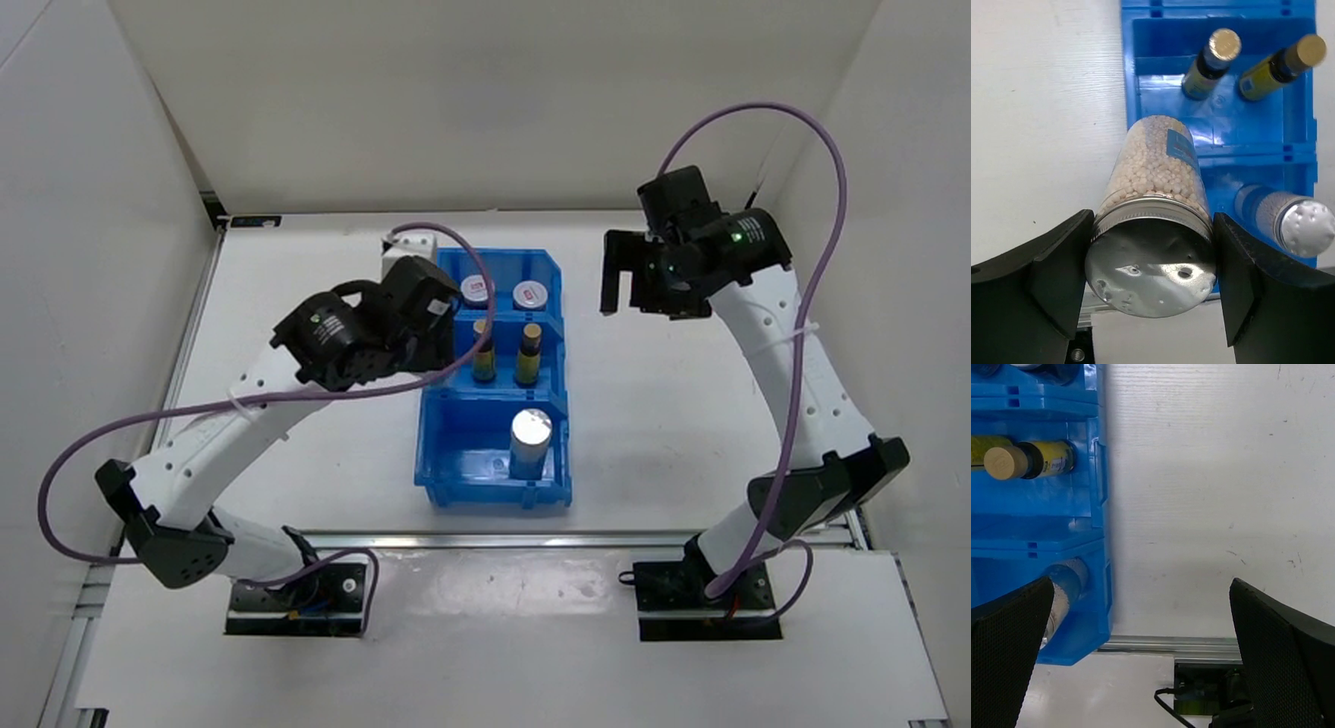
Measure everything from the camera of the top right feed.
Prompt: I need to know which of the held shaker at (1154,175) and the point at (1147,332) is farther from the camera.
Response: point at (1147,332)

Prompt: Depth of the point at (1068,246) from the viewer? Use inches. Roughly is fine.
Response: 4

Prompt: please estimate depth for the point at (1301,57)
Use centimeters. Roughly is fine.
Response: 26

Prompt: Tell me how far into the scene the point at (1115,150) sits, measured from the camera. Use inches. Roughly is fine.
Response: 16

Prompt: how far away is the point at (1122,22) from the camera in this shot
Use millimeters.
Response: 299

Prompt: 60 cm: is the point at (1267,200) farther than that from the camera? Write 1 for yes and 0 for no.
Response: 0

